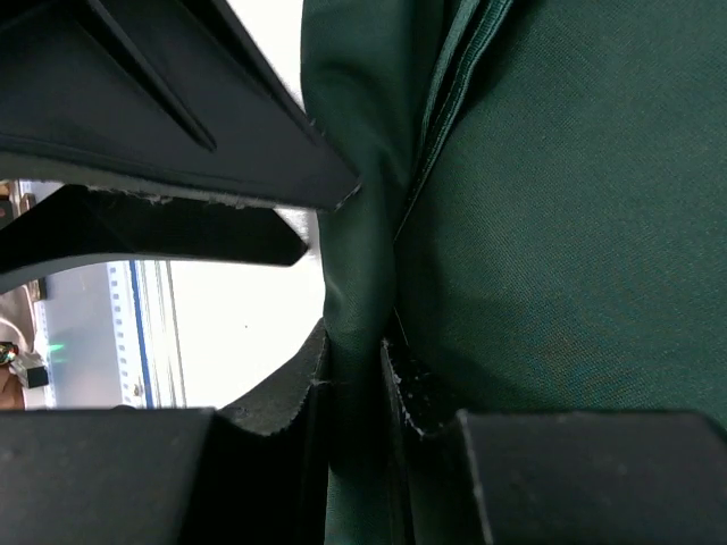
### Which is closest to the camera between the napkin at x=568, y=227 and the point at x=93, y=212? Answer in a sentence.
For the napkin at x=568, y=227 versus the point at x=93, y=212, closer to the camera is the napkin at x=568, y=227.

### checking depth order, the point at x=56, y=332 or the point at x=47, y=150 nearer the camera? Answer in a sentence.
In the depth comparison of the point at x=56, y=332 and the point at x=47, y=150, the closer one is the point at x=47, y=150.

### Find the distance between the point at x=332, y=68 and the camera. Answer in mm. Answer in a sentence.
The distance between the camera and the point at x=332, y=68 comes out to 126 mm.

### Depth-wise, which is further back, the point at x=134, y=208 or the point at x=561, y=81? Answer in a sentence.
Between the point at x=134, y=208 and the point at x=561, y=81, the greater distance from the camera belongs to the point at x=134, y=208.

